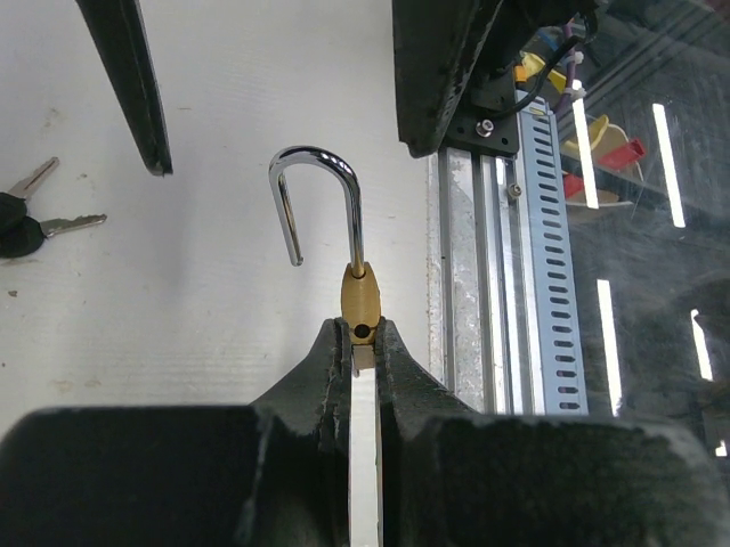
the shackle at pixel (355,217) or the brass padlock at pixel (362,301) nearer to camera shackle
how far behind the spot at (424,212), depth-wise, is the spot at (570,195)? Answer in mm. Leave out the unit. 56
Tell which is farther away: the spot at (208,130) or the spot at (680,391). spot at (680,391)
How much distance separates the camera from the spot at (532,399)? Answer in mm. Leave out the unit. 309
Say the depth of the spot at (301,37). Answer in mm. Leave out the unit. 322
What's the distance from my viewpoint to the spot at (298,174)? Answer in mm. Leave out the unit. 292
